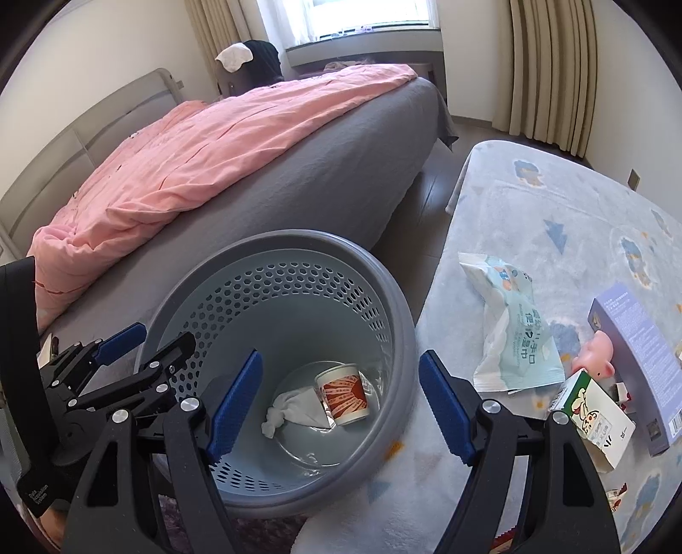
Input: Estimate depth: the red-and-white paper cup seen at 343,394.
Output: The distance between the lens and the red-and-white paper cup seen at 343,394 is 13.2 inches.
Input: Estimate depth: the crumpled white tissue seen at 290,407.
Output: The distance between the lens and the crumpled white tissue seen at 290,407 is 15.1 inches.
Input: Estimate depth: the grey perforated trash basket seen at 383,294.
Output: The distance between the lens and the grey perforated trash basket seen at 383,294 is 7.7 inches.
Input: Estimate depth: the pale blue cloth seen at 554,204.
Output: The distance between the lens and the pale blue cloth seen at 554,204 is 9.8 inches.
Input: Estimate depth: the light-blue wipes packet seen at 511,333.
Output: The distance between the lens and the light-blue wipes packet seen at 511,333 is 5.6 inches.
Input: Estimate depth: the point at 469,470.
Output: The distance between the lens and the point at 469,470 is 4.7 inches.
